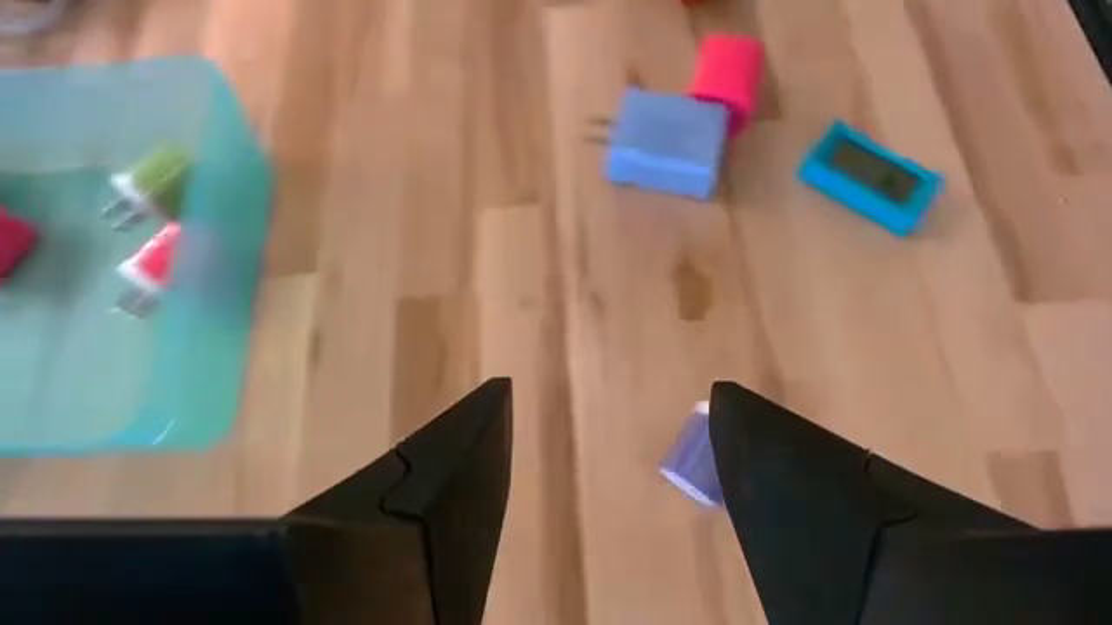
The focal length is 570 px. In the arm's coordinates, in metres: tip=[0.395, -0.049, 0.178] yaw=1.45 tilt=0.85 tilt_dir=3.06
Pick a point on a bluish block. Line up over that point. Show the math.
Bluish block: pixel (666, 141)
Spot straight below the gripper: (601, 529)
Gap right in the image ≈ 0.039 m
Gap up in the image ≈ 0.177 m
Image right, in the arm's axes = (cos(yaw), sin(yaw)) = (cos(1.45), sin(1.45)) = (0.121, 0.993)
Image up, in the arm's axes = (-sin(yaw), cos(yaw)) = (-0.993, 0.121)
Move = gap right × image right + gap up × image up = 0.039 × (0.121, 0.993) + 0.177 × (-0.993, 0.121) = (-0.171, 0.060) m
Goal = tip + move = (0.395, -0.049) + (-0.171, 0.060) = (0.224, 0.011) m
Distance to move = √((-0.171)² + 0.060²) = 0.181 m
Lined up before moving (within 0.02 m)? 0.181 ≥ 0.02, so no
